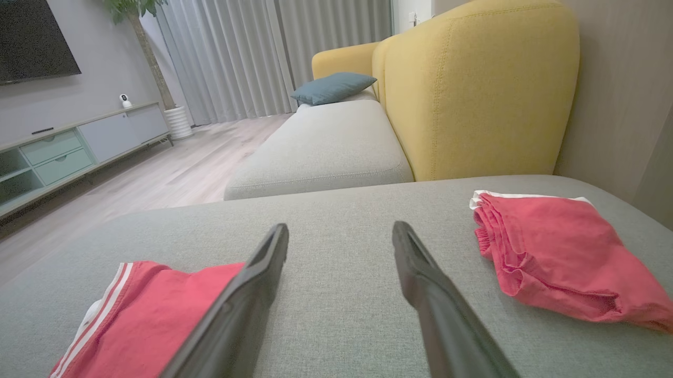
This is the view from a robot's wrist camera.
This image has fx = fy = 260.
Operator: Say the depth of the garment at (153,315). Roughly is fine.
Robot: about 27 centimetres
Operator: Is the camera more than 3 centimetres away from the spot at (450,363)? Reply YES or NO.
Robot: YES
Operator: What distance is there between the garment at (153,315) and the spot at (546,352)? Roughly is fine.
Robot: about 37 centimetres
